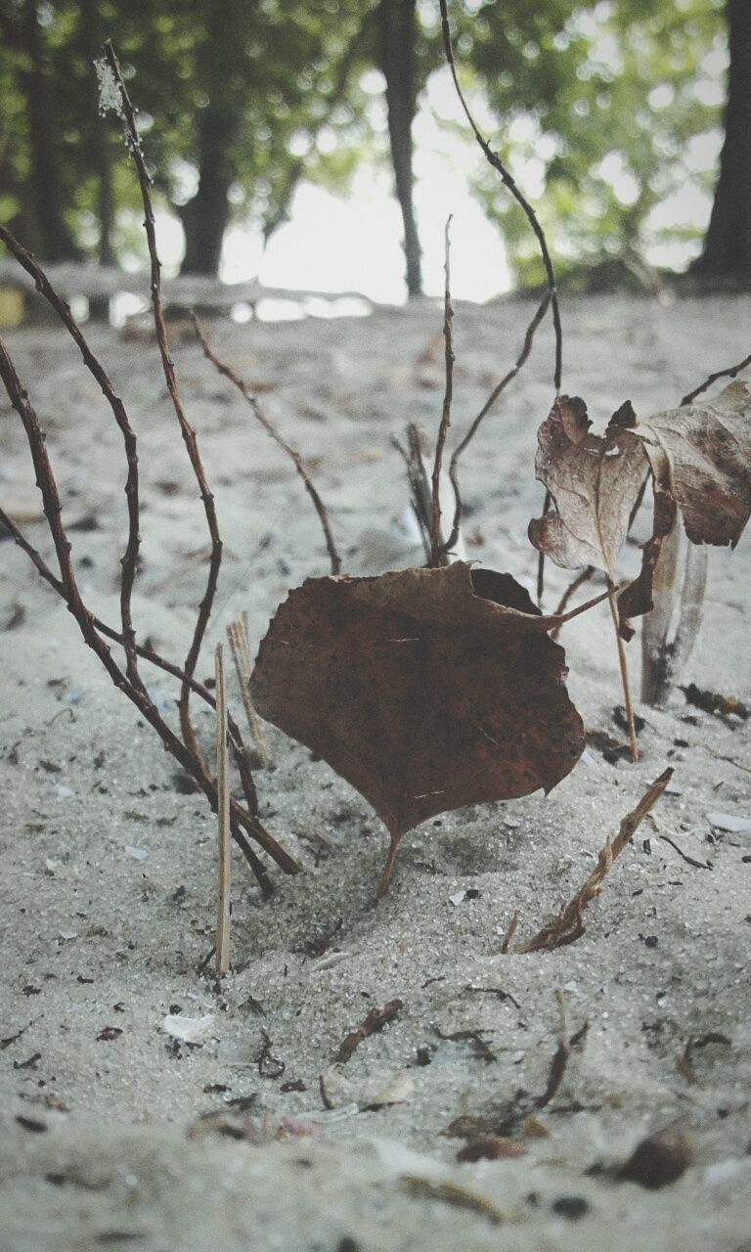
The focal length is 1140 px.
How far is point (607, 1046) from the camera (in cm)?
19.5
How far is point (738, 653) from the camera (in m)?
0.339
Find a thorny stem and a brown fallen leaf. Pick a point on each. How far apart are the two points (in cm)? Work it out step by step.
Thorny stem: pixel (178, 406), depth ≈ 21.8 cm
Brown fallen leaf: pixel (422, 690), depth ≈ 23.6 cm
Difference in the image plane ≈ 7.3 cm
Depth difference = 23.6 - 21.8 = 1.8 cm
Total distance = √(difference in the image plane² + depth difference²) = √(7.3² + 1.8²) = 7.5 cm
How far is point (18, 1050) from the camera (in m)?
0.205
